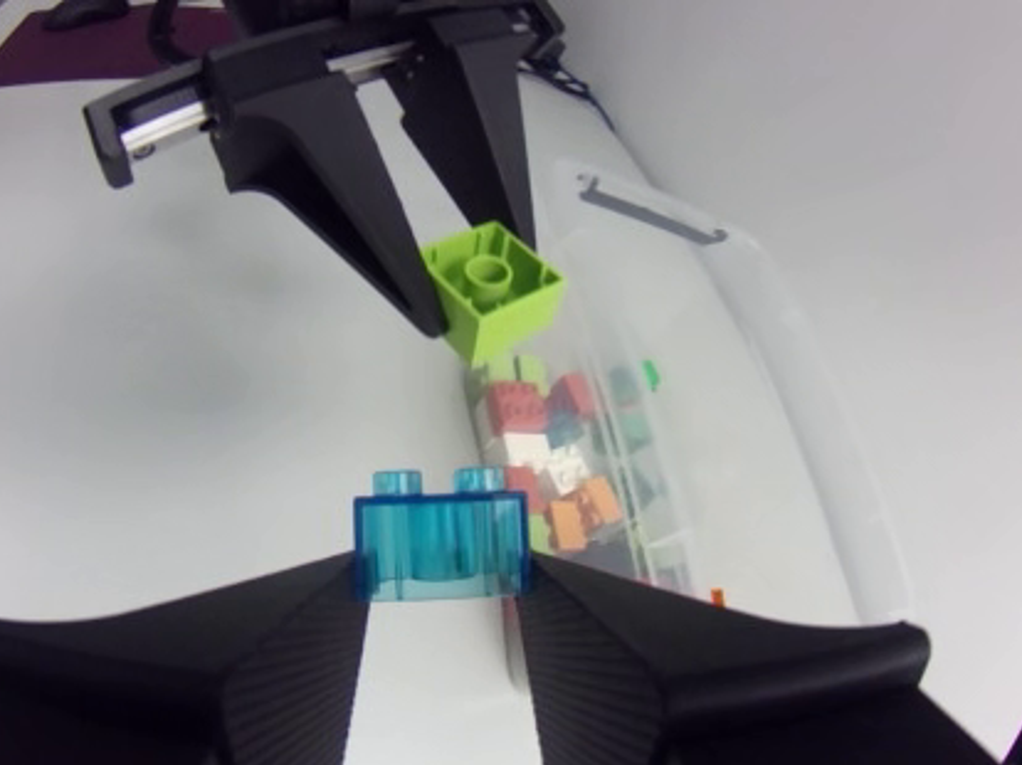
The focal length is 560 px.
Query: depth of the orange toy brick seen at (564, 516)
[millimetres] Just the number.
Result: 267
